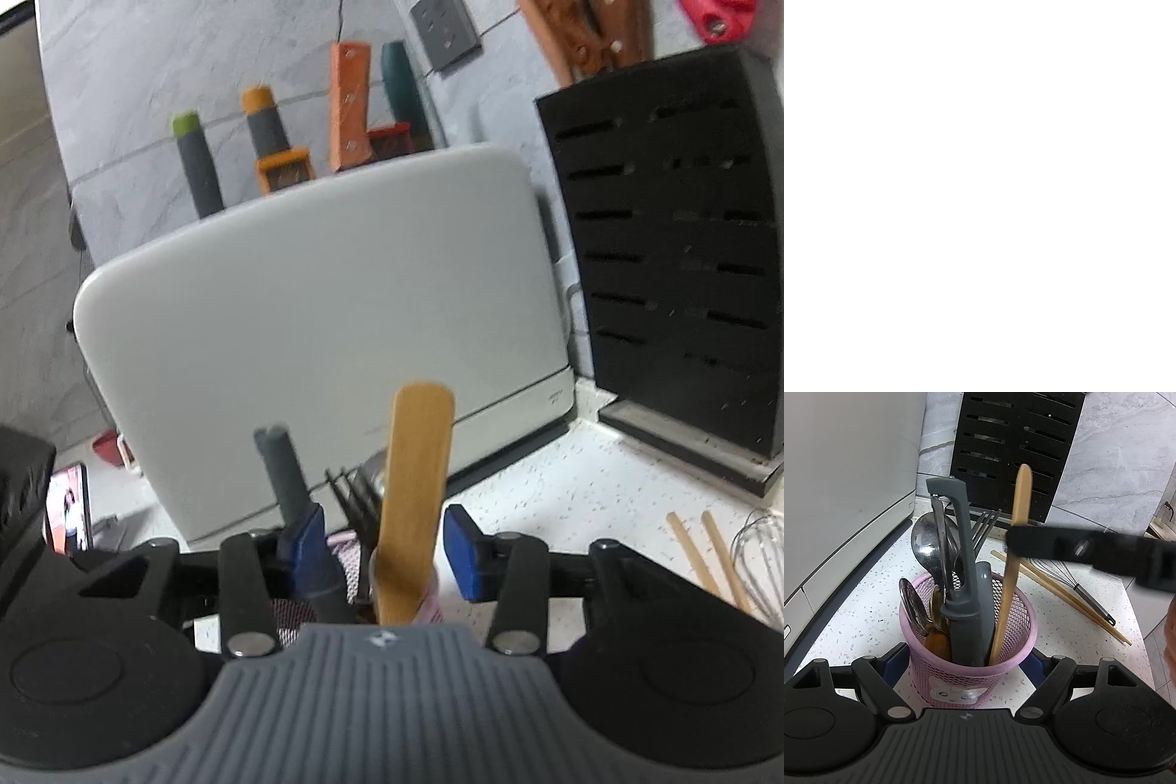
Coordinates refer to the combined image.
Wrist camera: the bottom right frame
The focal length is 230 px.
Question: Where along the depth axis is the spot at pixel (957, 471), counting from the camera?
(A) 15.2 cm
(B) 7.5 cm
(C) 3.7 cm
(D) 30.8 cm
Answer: D

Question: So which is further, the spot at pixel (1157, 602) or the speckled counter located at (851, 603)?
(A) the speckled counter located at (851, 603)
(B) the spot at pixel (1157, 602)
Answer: B

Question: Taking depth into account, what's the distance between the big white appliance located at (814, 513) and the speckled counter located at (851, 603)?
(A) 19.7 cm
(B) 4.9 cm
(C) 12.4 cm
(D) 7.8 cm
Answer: C

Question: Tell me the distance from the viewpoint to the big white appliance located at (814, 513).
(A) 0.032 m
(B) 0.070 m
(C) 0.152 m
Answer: C

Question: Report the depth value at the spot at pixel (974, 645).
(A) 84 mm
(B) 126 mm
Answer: B

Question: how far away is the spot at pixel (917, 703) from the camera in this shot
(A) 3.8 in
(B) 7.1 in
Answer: B

